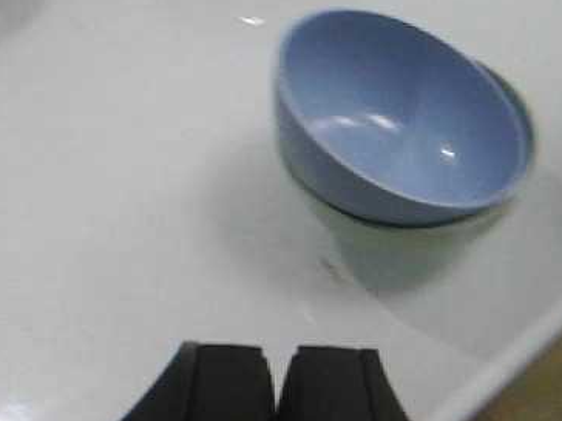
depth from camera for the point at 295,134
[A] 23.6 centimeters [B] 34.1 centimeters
[B] 34.1 centimeters
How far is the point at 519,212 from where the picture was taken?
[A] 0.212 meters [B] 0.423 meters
[B] 0.423 meters
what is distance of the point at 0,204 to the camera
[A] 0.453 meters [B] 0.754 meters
[A] 0.453 meters
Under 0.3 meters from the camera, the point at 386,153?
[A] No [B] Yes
[A] No
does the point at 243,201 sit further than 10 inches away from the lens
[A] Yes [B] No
[A] Yes
